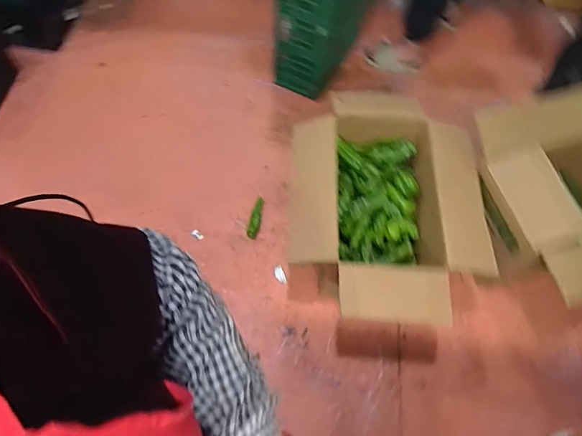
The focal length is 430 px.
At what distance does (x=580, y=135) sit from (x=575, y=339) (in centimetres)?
71.7

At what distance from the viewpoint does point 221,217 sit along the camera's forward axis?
5.709ft

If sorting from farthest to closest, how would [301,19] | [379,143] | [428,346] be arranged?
[301,19] → [379,143] → [428,346]

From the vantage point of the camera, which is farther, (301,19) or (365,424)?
(301,19)

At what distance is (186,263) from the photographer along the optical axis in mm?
420

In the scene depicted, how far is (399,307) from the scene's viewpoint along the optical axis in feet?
3.806

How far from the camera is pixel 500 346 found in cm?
148.7

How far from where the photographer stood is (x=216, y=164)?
2.009 m

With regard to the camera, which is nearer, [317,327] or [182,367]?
[182,367]

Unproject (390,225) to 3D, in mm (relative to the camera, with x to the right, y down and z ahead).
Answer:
(330, 25, 1465)

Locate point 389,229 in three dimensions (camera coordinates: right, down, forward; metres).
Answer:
(0.327, 0.037, 1.461)

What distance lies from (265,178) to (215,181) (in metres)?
0.241

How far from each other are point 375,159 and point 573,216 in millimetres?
602

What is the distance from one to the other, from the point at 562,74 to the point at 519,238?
1.403 meters

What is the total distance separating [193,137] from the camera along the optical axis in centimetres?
209.0

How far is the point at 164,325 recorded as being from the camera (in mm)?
384

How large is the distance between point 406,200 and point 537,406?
750 mm

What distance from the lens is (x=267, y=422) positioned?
0.370 meters

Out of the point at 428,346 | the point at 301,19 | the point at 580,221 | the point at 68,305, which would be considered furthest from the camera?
the point at 301,19

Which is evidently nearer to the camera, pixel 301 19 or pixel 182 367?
pixel 182 367

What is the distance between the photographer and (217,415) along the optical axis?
0.374m

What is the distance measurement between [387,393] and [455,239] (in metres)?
0.527

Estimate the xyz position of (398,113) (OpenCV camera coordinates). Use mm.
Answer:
(371, -363, 1517)
